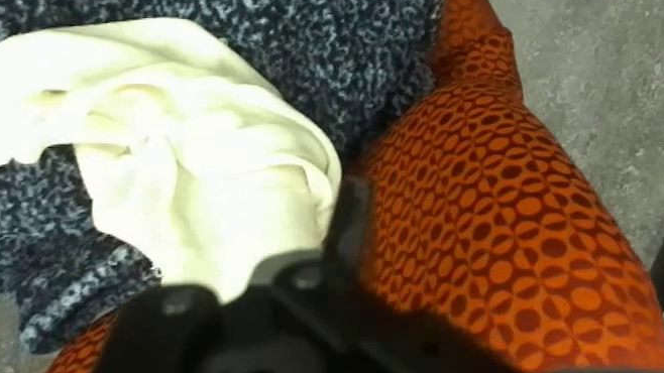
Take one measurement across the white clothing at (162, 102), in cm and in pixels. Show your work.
True span ≈ 17.3 cm
Opposite edges: (94, 226), (204, 29)
Span in the image = √((204 - 94)² + (226 - 29)²) = 226 px
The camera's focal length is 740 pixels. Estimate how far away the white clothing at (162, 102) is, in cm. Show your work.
Distance = focal length × true span / span in the image = 740 × 17.3 / 226 = 56.6 cm
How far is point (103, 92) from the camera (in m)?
0.55
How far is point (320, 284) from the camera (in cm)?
11.4
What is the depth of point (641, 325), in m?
0.34
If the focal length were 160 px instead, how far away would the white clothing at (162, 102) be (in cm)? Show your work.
Distance = focal length × true span / span in the image = 160 × 17.3 / 226 = 12.2 cm
